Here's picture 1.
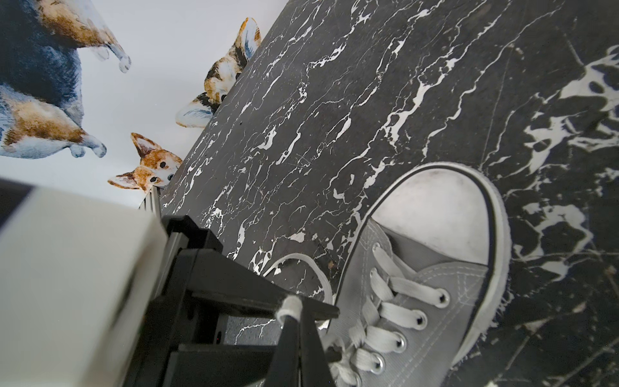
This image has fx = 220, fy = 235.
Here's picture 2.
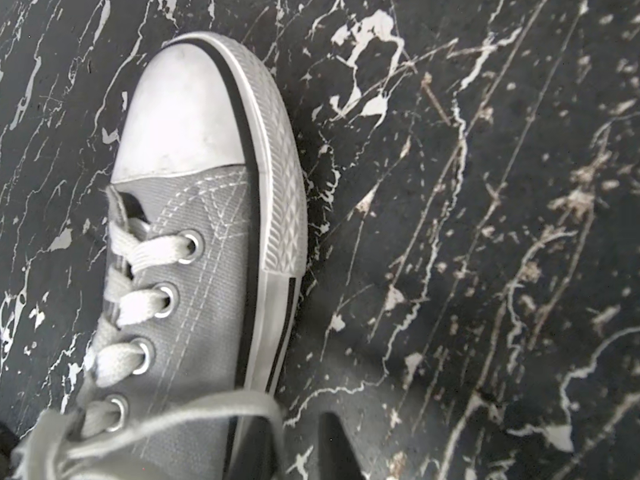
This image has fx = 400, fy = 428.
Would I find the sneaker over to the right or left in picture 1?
right

